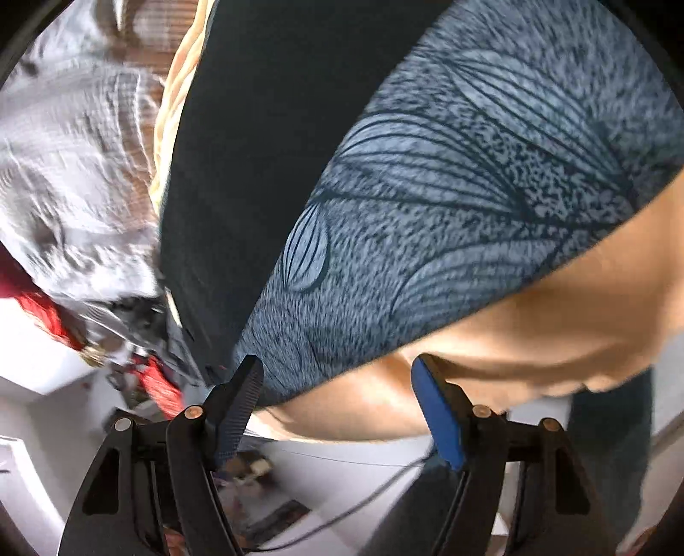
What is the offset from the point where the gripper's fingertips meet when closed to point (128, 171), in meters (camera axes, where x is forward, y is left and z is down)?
(0.180, 0.357, -0.234)

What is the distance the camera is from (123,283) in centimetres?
54.3

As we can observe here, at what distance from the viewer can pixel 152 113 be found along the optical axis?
247 millimetres

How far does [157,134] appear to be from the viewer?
28.3 cm

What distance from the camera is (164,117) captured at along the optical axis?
0.260m

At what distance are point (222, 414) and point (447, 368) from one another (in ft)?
0.292

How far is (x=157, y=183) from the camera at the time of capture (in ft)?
1.170

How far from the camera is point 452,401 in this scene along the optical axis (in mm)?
76

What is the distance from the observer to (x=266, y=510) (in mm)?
2400

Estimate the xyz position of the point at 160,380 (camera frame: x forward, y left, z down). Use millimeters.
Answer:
(1094, 929, 481)

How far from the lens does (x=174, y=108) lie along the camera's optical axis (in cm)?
24.6

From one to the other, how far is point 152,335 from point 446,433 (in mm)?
872

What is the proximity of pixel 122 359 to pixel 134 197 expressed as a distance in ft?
3.872

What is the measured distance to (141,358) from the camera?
1104mm

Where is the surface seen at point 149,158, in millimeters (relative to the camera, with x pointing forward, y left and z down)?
(316, 313, -214)

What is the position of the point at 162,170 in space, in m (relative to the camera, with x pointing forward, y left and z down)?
(0.333, 0.290, -0.194)

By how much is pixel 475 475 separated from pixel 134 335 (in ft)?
3.086

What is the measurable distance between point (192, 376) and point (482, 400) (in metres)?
0.736

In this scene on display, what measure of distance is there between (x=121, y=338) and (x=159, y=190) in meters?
0.960
